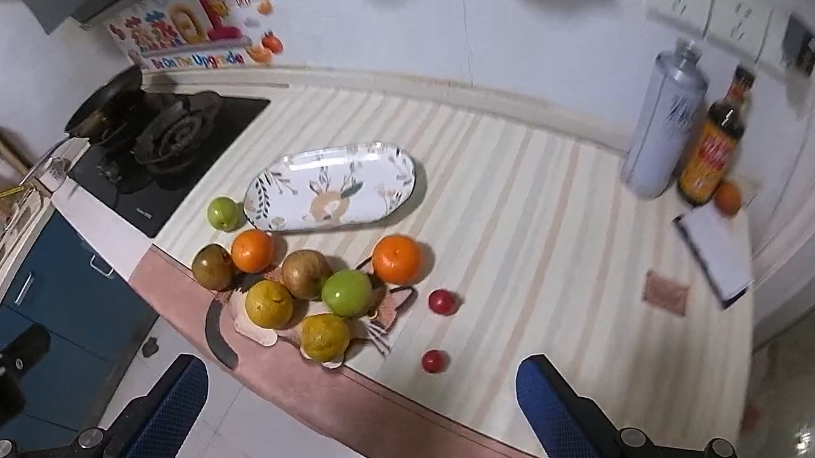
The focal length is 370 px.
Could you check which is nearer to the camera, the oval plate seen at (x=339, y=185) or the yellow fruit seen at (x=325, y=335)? That's the yellow fruit.
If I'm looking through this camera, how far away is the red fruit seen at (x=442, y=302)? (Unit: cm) Looks like 42.3cm.
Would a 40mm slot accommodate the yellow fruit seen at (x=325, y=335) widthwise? no
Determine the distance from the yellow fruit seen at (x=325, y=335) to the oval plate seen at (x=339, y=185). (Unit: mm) Approximately 262mm.
